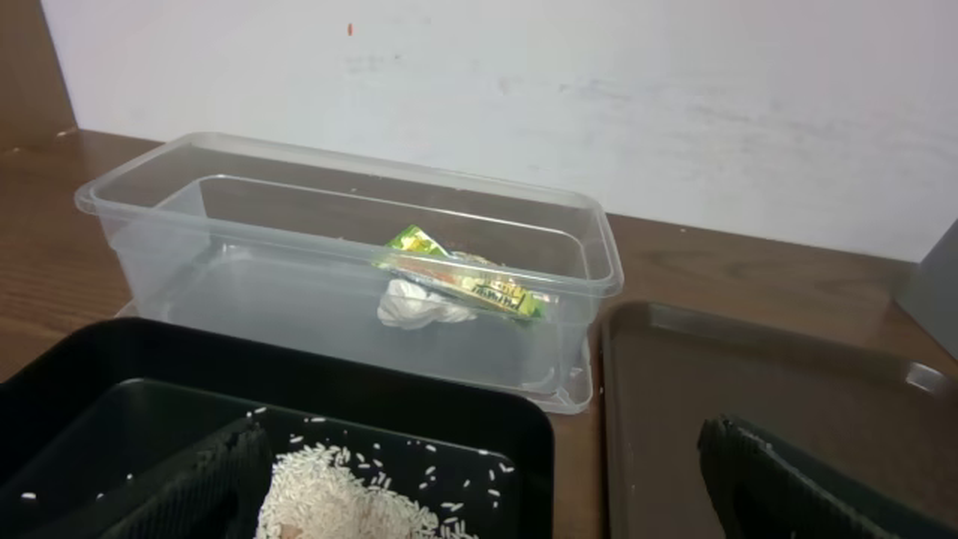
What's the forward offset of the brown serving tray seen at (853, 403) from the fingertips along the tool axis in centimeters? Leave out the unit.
21.5

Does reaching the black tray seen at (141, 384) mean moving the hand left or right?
left

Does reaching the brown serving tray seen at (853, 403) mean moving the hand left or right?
right

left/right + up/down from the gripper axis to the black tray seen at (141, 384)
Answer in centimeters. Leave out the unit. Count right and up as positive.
[-20.7, -11.8]

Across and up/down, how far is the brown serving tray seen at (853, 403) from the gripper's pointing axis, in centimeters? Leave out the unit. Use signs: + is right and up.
[28.3, -18.1]

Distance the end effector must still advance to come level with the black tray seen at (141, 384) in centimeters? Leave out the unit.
16.0

